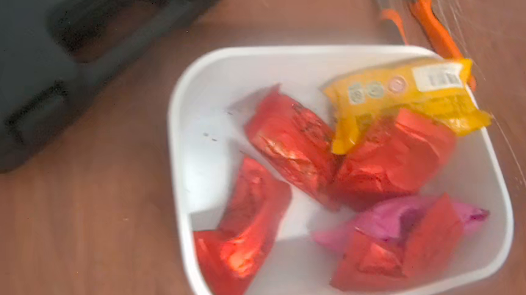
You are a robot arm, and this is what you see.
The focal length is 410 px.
To grab the red tea bag located at (404,148), should the gripper move toward the left or right side of the image?
A) left
B) right
Answer:
B
Would the centre of the photo get closer to the red tea bag located at (404,148) if the red tea bag located at (404,148) were nudged slightly leftward?
A) yes
B) no
Answer:
A
